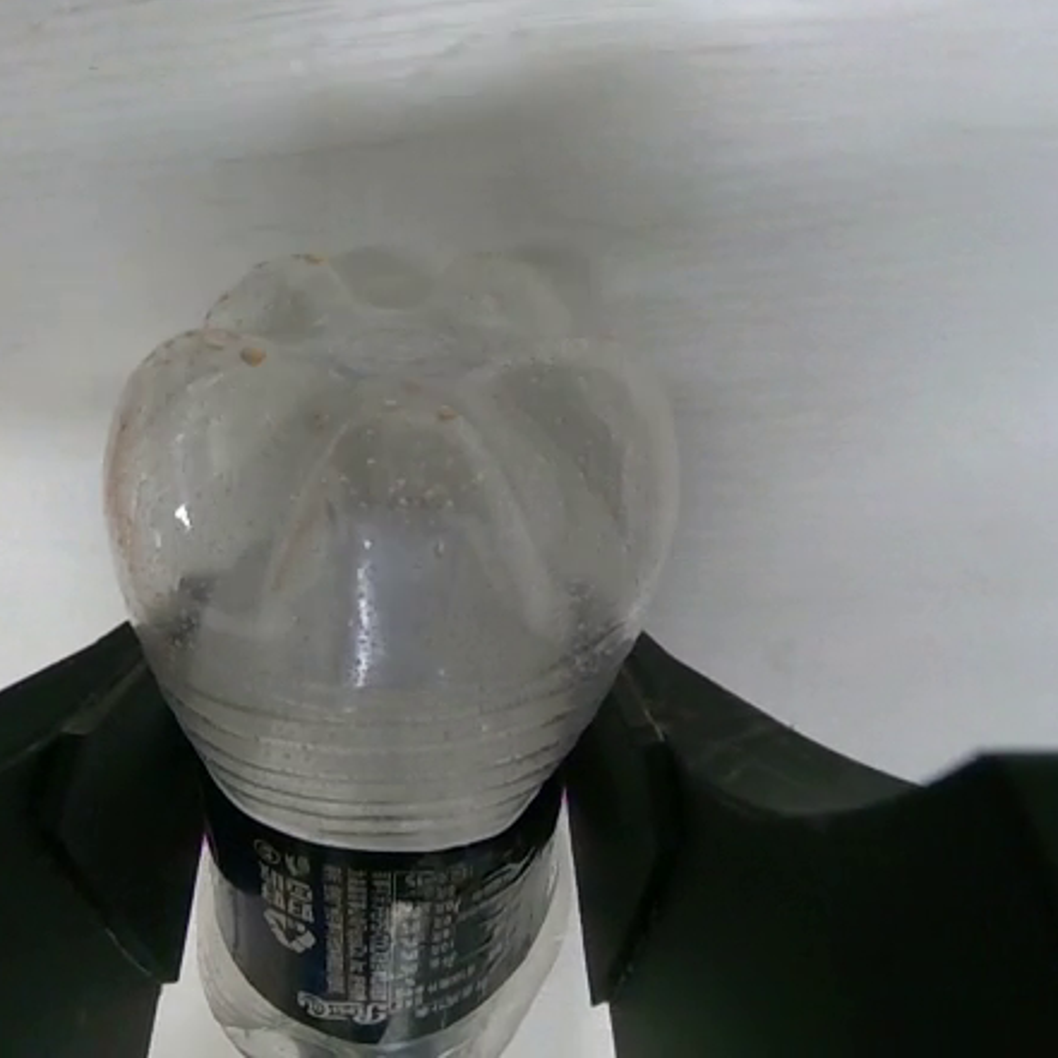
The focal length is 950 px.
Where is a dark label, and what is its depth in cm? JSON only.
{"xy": [377, 948], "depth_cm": 10.9}
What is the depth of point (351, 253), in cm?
14.6
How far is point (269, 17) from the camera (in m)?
0.131
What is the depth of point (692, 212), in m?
0.136
